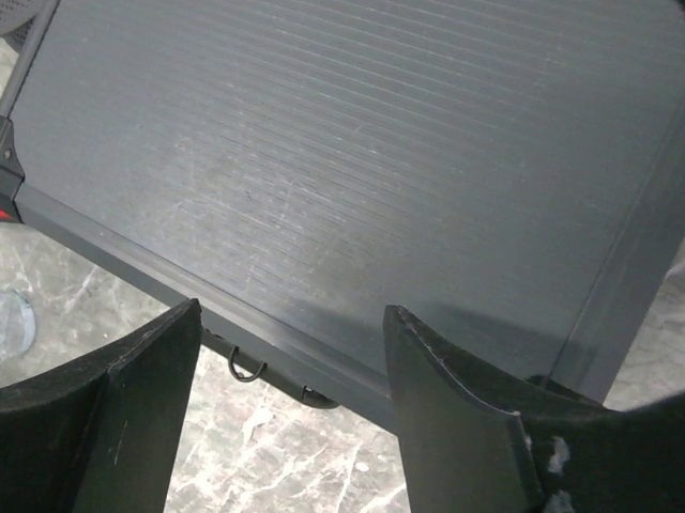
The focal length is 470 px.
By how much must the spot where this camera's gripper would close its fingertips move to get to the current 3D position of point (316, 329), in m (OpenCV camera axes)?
(0.006, 0.012, 0.041)

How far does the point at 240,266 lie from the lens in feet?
0.653

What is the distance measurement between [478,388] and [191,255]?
0.154 metres

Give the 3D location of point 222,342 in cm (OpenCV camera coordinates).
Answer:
(-8.6, 6.1, 32.3)

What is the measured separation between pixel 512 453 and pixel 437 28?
18.0cm

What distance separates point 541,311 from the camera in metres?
0.173

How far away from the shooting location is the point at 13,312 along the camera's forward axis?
1.304 feet

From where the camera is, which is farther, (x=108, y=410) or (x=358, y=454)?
(x=358, y=454)

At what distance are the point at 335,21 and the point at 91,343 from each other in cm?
33.1

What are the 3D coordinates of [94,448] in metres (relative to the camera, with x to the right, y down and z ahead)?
(-0.042, 0.033, 0.075)

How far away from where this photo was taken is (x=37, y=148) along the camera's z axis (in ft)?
0.733

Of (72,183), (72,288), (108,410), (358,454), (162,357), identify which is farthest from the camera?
(72,288)

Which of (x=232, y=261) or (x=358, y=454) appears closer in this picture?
(x=232, y=261)

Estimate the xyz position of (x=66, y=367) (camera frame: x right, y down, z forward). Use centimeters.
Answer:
(-5.5, 2.2, 8.9)

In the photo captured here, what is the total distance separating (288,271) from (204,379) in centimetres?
20.0

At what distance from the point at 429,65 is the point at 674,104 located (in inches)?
3.45

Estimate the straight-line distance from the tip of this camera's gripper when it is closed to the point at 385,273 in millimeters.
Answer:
53

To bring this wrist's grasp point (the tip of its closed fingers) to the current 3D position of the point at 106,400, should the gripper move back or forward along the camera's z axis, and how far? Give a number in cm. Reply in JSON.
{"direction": "back", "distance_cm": 6.8}

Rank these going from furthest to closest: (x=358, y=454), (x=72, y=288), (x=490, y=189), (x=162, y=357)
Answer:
(x=72, y=288)
(x=358, y=454)
(x=490, y=189)
(x=162, y=357)

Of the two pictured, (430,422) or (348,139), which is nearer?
(430,422)

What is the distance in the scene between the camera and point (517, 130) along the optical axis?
186 mm

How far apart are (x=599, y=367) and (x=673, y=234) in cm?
5.3

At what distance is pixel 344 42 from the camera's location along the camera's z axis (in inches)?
7.96

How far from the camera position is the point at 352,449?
322mm

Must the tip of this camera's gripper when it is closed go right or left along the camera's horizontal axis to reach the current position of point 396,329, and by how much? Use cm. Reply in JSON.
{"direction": "right", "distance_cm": 3.1}

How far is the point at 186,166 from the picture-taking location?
211 millimetres

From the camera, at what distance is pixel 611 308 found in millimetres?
167
